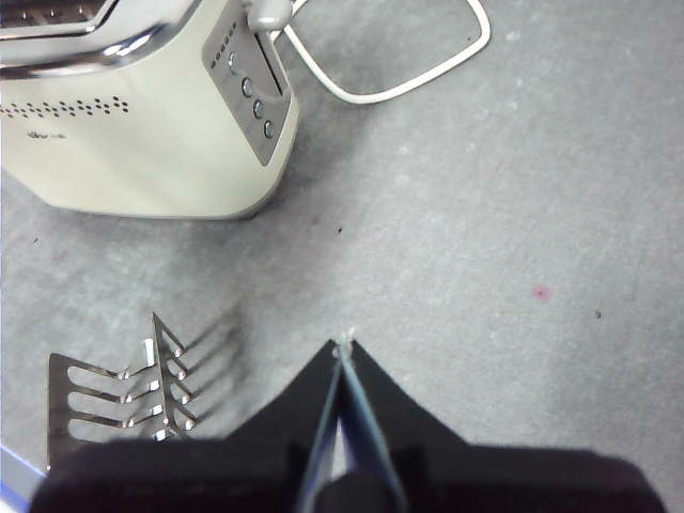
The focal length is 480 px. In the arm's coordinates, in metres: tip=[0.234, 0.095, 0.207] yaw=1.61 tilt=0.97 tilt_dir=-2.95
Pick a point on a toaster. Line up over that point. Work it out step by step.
Toaster: at (145, 107)
Spot straight below the gripper: (415, 474)
Gap right in the picture ≈ -0.142 m
Gap up in the picture ≈ 0.190 m
Picture right, in the arm's axes = (cos(yaw), sin(yaw)) = (cos(1.61), sin(1.61)) = (-0.039, 0.999)
Picture up, in the arm's axes = (-sin(yaw), cos(yaw)) = (-0.999, -0.039)
Move = gap right × picture right + gap up × picture up = -0.142 × (-0.039, 0.999) + 0.190 × (-0.999, -0.039) = (-0.184, -0.149) m
Target = tip + move = (0.234, 0.095) + (-0.184, -0.149) = (0.050, -0.054) m
Length of the move = √((-0.184)² + (-0.149)²) = 0.237 m
Lined up already (within 0.02 m)? 0.237 ≥ 0.02, so no
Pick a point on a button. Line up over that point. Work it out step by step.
Button: at (248, 90)
Spot straight below the gripper: (415, 474)
Gap right in the picture ≈ -0.096 m
Gap up in the picture ≈ 0.242 m
Picture right, in the arm's axes = (cos(yaw), sin(yaw)) = (cos(1.61), sin(1.61)) = (-0.039, 0.999)
Picture up, in the arm's axes = (-sin(yaw), cos(yaw)) = (-0.999, -0.039)
Move = gap right × picture right + gap up × picture up = -0.096 × (-0.039, 0.999) + 0.242 × (-0.999, -0.039) = (-0.238, -0.105) m
Target = tip + move = (0.234, 0.095) + (-0.238, -0.105) = (-0.004, -0.010) m
Length of the move = √((-0.238)² + (-0.105)²) = 0.260 m
Lined up already (within 0.02 m)? 0.260 ≥ 0.02, so no
